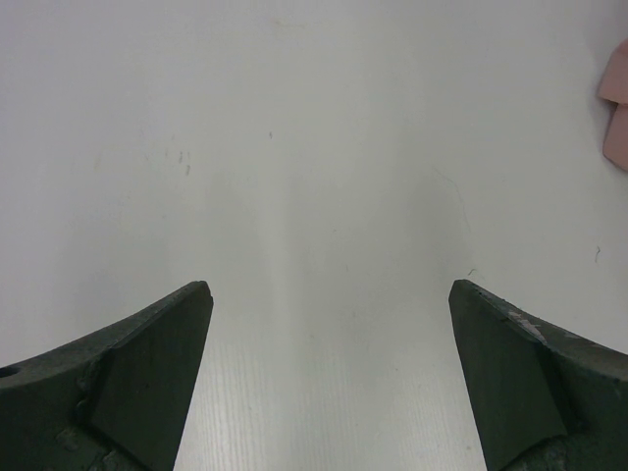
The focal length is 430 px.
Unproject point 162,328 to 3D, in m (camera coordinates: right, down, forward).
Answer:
(-0.038, 0.023, 0.108)

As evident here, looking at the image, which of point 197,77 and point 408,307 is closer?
point 408,307

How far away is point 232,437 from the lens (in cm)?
36.6

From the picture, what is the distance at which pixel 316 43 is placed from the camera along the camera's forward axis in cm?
47.3

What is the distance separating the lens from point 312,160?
436 mm

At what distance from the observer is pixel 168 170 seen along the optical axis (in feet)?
1.405

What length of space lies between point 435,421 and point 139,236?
12.66 inches

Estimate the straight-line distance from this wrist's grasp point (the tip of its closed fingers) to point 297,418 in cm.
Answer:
26.4

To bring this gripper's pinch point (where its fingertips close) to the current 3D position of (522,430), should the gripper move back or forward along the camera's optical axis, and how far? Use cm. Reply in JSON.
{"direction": "back", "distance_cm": 5.6}

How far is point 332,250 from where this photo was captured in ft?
1.349

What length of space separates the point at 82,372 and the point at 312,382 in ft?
1.059

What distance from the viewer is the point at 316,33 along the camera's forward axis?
47.7 cm

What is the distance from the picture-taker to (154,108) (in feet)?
1.463

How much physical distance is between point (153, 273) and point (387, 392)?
0.241m

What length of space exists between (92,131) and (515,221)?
439 mm

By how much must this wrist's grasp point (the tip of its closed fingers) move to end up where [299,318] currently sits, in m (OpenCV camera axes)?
(-0.018, 0.058, 0.245)

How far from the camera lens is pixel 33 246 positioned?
405mm

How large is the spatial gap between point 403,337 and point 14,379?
1.162ft

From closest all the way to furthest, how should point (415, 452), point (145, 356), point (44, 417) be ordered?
point (44, 417) → point (145, 356) → point (415, 452)

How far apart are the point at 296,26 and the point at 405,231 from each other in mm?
263

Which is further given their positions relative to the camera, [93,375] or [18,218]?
[18,218]

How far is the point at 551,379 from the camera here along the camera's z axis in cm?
7.9

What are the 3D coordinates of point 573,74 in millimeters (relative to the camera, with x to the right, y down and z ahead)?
(301, -187, 473)

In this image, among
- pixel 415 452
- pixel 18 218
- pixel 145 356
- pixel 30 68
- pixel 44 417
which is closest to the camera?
pixel 44 417

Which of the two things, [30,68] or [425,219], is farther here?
[30,68]

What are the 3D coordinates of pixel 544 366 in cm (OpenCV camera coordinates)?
(4.6, 2.6, 8.2)

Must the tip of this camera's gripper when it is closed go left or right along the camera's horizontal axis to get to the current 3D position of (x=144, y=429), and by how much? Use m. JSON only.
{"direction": "left", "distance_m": 0.044}
